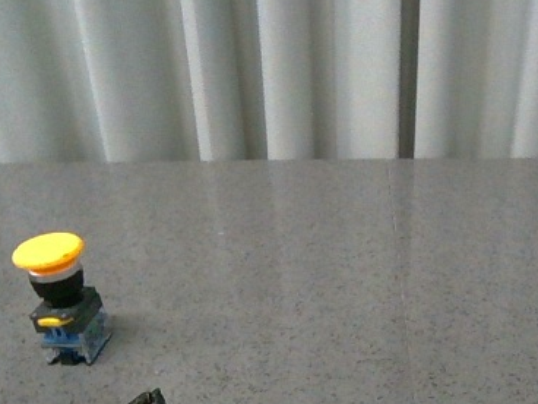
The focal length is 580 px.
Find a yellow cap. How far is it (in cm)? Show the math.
Position in the image: (47, 253)
Endpoints: (13, 253), (79, 253)
Size in pixels = 79 - 13 = 66 px
Real size ≈ 3.6 cm
Depth = focal length × real size / size in pixels = 580 × 3.6 / 66 = 31.6 cm
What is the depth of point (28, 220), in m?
0.554
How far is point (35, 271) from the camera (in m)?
0.329
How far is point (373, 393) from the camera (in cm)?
34.1
